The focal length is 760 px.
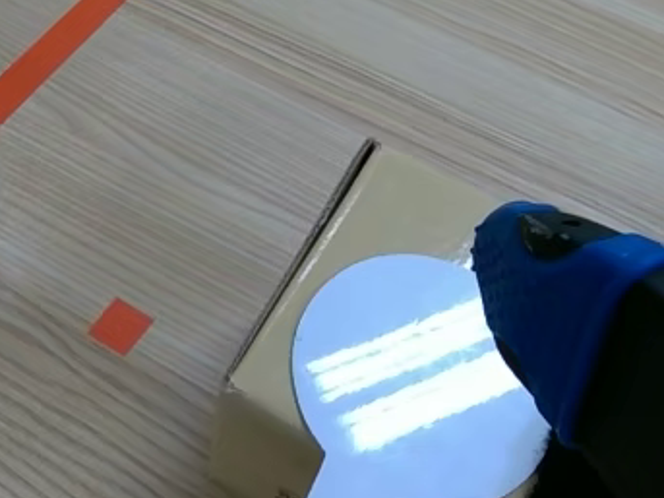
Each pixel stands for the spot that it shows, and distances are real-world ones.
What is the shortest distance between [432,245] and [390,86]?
0.635 feet

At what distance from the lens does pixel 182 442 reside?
290 millimetres

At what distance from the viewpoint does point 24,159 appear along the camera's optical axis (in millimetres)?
342

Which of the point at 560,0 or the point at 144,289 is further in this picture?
the point at 560,0

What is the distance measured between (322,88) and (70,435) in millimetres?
213

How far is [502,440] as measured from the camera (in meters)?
0.20

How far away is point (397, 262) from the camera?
223 millimetres

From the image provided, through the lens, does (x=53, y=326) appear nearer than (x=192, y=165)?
Yes

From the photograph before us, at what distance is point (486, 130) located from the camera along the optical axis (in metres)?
0.40

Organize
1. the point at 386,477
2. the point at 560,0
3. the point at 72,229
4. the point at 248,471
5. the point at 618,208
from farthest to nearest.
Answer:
the point at 560,0 → the point at 618,208 → the point at 72,229 → the point at 248,471 → the point at 386,477

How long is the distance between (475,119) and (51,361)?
24.0 centimetres

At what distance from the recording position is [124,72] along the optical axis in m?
0.38

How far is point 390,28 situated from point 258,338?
0.27m

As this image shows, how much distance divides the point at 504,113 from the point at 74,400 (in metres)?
0.26

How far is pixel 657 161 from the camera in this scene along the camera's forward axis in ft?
1.33

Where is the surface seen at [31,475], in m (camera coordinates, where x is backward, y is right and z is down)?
(-0.273, -0.111, 0.084)

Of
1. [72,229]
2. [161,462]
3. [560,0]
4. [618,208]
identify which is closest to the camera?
[161,462]

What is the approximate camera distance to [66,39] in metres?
0.38

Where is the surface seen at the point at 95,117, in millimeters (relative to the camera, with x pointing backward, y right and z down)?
(-361, -116, -65)

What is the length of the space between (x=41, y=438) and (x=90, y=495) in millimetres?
29

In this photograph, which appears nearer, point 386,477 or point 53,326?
point 386,477

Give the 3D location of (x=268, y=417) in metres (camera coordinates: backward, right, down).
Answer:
(-0.198, -0.017, 0.044)

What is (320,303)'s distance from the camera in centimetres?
21.3
